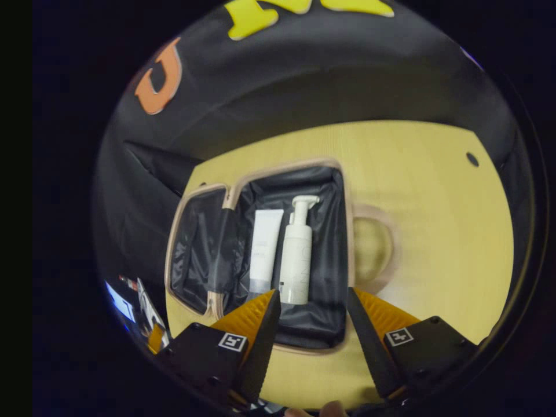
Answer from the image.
closer one (point column 152, row 165, point column 194, row 325):
point column 194, row 325
foreground pick, point column 209, row 353 vs point column 159, row 154:
point column 209, row 353
depth at point column 380, row 313:
8.5 centimeters
